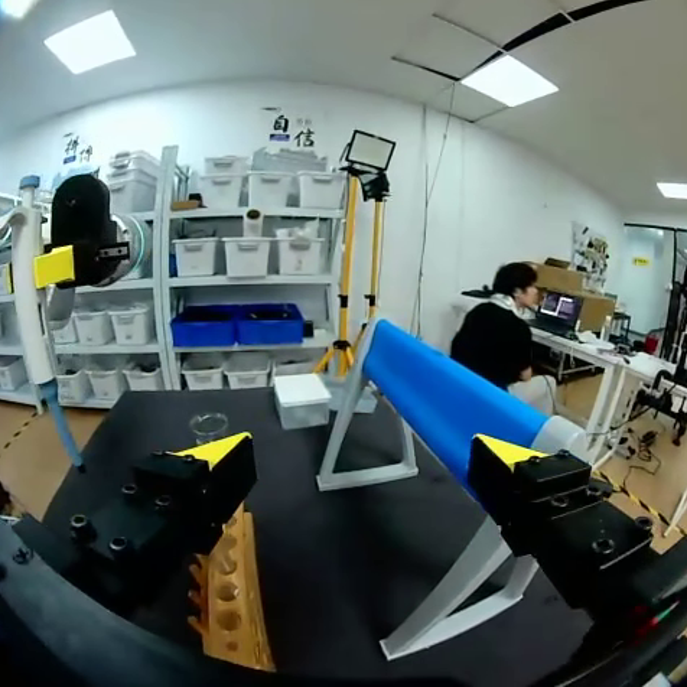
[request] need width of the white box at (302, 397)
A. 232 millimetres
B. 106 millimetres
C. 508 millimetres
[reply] B.
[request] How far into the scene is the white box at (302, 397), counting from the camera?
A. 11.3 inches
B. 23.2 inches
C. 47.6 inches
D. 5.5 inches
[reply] B.
